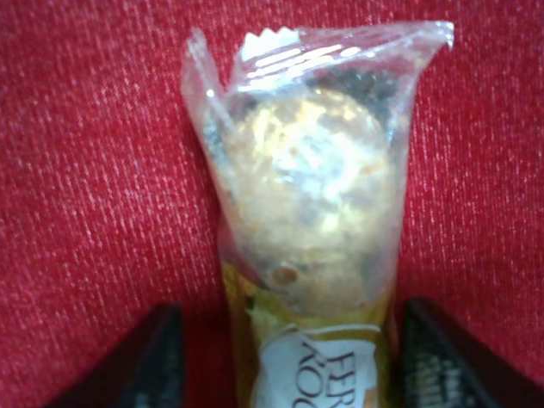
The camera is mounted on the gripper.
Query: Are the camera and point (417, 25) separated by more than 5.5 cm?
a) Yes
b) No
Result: a) Yes
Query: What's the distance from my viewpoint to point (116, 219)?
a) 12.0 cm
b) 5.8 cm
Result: a) 12.0 cm
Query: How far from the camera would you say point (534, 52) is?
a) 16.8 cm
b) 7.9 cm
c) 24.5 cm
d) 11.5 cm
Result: d) 11.5 cm
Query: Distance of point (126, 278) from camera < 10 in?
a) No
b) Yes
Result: b) Yes
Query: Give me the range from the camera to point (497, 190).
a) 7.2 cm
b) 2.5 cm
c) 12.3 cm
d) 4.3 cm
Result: c) 12.3 cm
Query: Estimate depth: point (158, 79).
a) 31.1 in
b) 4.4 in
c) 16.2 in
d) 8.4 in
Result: b) 4.4 in
